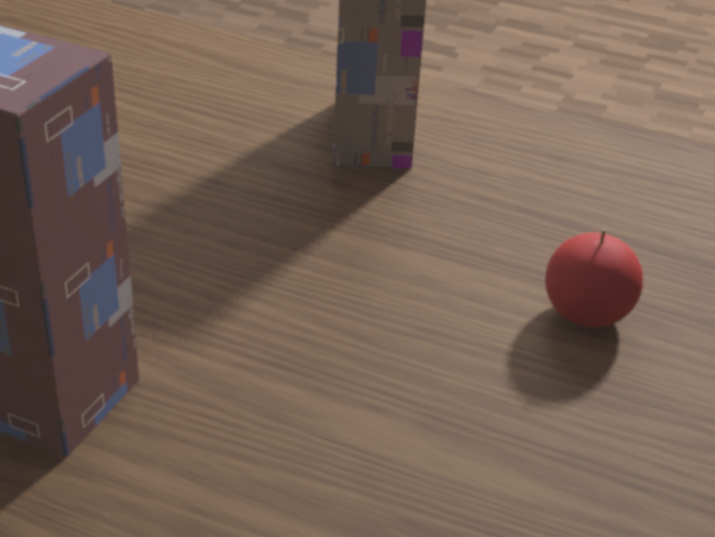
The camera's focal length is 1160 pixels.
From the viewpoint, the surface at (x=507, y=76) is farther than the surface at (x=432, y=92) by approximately 1509 mm.
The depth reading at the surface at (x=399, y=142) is 854 mm.
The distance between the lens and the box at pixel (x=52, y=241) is 542 mm.
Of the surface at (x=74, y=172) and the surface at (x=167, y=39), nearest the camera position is the surface at (x=74, y=172).
